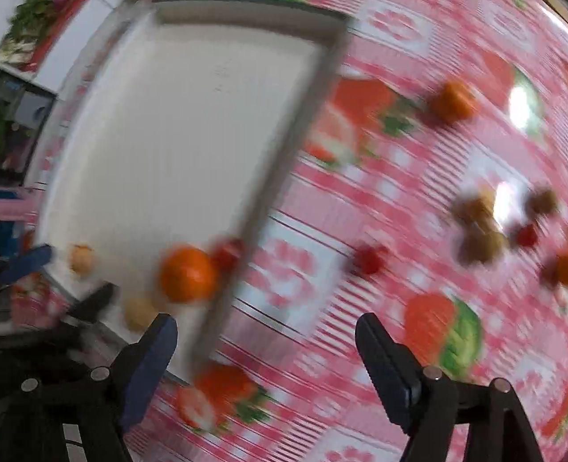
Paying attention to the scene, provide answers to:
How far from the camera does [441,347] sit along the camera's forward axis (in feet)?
0.539

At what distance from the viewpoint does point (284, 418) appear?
0.178 meters

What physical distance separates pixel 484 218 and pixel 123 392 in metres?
0.212

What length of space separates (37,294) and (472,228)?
0.438 m

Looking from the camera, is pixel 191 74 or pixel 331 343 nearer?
pixel 331 343

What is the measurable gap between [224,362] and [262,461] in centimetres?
10.5

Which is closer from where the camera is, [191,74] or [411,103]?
[411,103]

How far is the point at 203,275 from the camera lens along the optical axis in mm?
165

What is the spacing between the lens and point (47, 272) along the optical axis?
189mm

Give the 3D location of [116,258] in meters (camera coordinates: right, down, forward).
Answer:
(-0.145, 0.023, 0.206)

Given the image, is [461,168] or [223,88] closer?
[461,168]

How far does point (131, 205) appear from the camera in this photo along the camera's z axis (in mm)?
206

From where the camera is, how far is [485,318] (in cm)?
16.0

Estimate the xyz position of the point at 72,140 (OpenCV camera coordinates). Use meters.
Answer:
(-0.197, -0.090, 0.192)

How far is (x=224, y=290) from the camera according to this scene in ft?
0.616

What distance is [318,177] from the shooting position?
18.8 cm

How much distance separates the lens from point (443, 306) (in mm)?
167

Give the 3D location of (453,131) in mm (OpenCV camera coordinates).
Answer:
(132, -79, 174)

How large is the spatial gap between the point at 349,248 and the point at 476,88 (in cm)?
18.7

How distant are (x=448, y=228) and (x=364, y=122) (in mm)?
98

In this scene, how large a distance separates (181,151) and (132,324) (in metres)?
0.141
